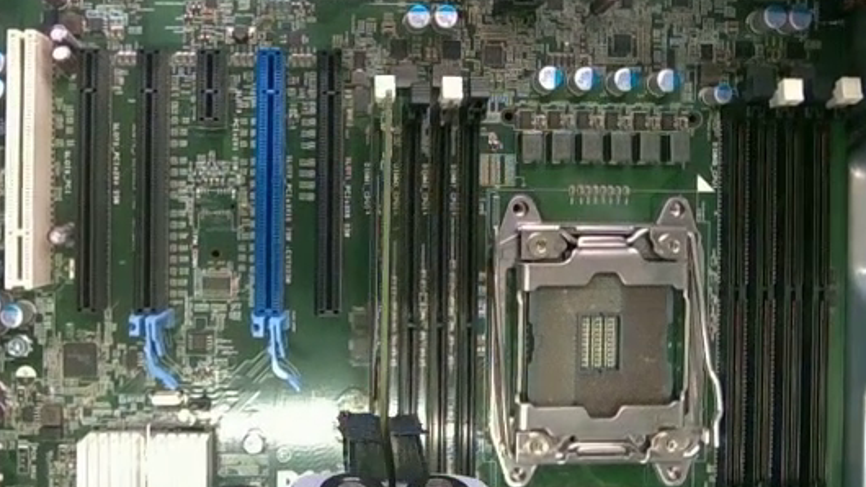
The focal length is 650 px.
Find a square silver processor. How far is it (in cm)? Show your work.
Location: (603, 376)
Edge pixels: (605, 224), (605, 461)
Apparent size = 461 − 224 = 237 px
True size ≈ 8.3 cm
Depth = focal length × true size / apparent size = 650 × 8.3 / 237 = 22.8 cm
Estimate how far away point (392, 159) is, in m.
0.23
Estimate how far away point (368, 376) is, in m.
0.23
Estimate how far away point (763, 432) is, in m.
0.23
